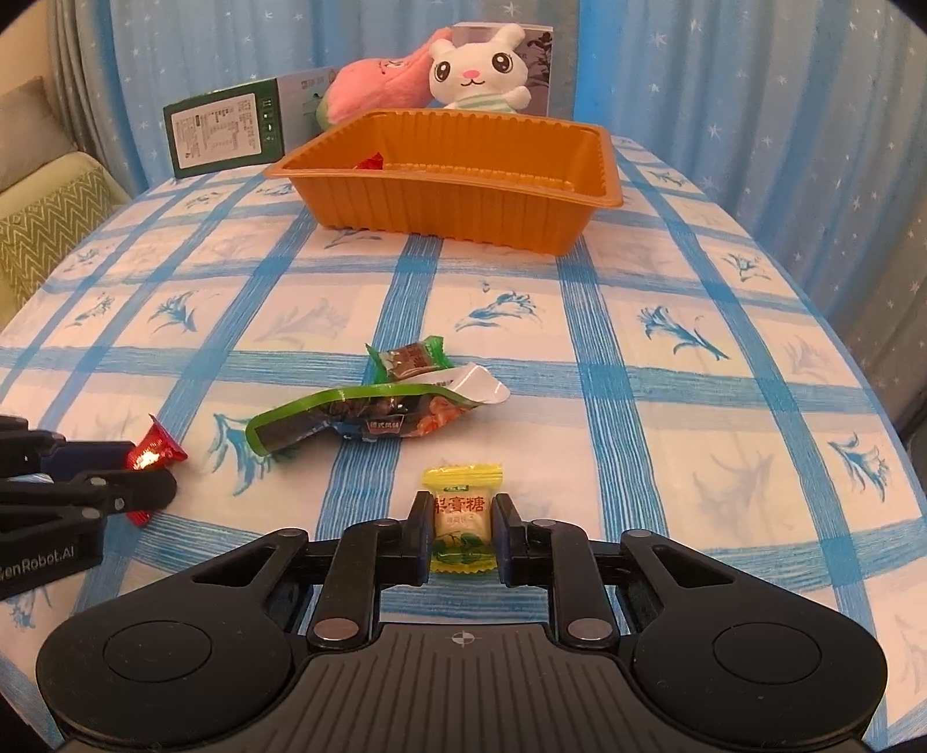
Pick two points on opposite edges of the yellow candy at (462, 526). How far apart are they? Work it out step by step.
Real size ≈ 3.9 cm
Edge pixels: (462, 465), (462, 574)
Size in the image = 574 − 465 = 109 px
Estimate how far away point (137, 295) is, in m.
0.285
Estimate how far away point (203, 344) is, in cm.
24.2
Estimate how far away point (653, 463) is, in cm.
18.7
